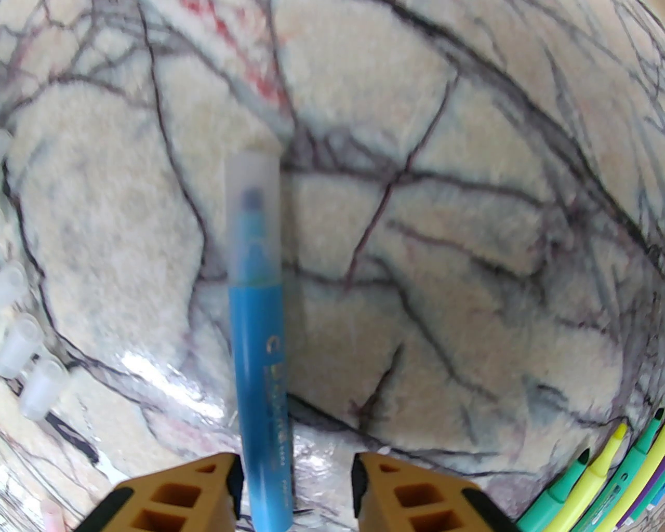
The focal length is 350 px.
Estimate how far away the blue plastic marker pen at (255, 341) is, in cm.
9.4
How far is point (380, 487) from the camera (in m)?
0.065
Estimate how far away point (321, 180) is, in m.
0.099
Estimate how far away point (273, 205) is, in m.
0.096
